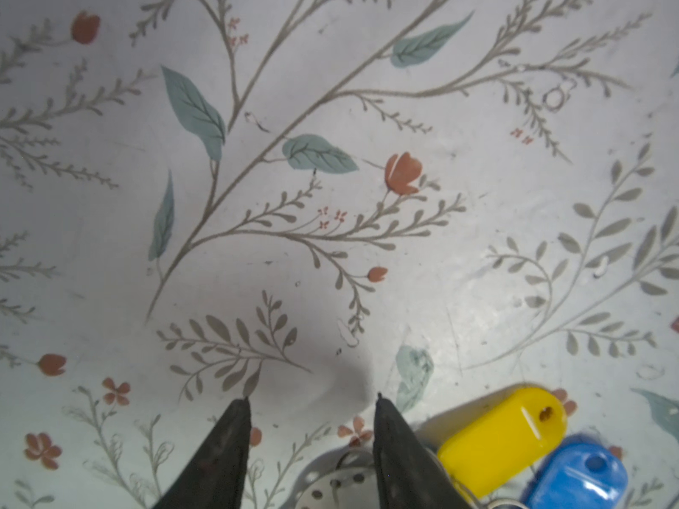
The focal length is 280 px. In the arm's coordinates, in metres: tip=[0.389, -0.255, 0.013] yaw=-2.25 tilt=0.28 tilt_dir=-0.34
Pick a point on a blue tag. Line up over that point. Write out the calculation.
Blue tag: at (585, 479)
Spot straight below the gripper: (311, 393)
Gap right in the picture: about 0.097 m
Gap up in the picture: about -0.025 m
Picture right, in the arm's axes = (cos(yaw), sin(yaw)) = (cos(-2.25), sin(-2.25)) = (-0.628, -0.778)
Picture up, in the arm's axes = (-sin(yaw), cos(yaw)) = (0.778, -0.628)
Move = gap right * picture right + gap up * picture up = 0.097 * (-0.628, -0.778) + (-0.025) * (0.778, -0.628) = (-0.080, -0.060) m
New position = tip + move = (0.389, -0.255) + (-0.080, -0.060) = (0.309, -0.315) m
Length of the move = sqrt((-0.080)^2 + (-0.060)^2) = 0.100 m
Lined up before moving (within 0.02 m)? 0.100 >= 0.02, so no
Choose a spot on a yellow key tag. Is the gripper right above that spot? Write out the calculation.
Yellow key tag: at (520, 432)
Spot straight below the gripper: (311, 393)
Gap right in the picture: about 0.072 m
Gap up in the picture: about -0.008 m
Picture right, in the arm's axes = (cos(yaw), sin(yaw)) = (cos(-2.25), sin(-2.25)) = (-0.628, -0.778)
Picture up, in the arm's axes = (-sin(yaw), cos(yaw)) = (0.778, -0.628)
Move = gap right * picture right + gap up * picture up = 0.072 * (-0.628, -0.778) + (-0.008) * (0.778, -0.628) = (-0.051, -0.051) m
New position = tip + move = (0.389, -0.255) + (-0.051, -0.051) = (0.338, -0.306) m
Length of the move = sqrt((-0.051)^2 + (-0.051)^2) = 0.072 m
Lined up (within 0.02 m)? 0.072 >= 0.02, so no
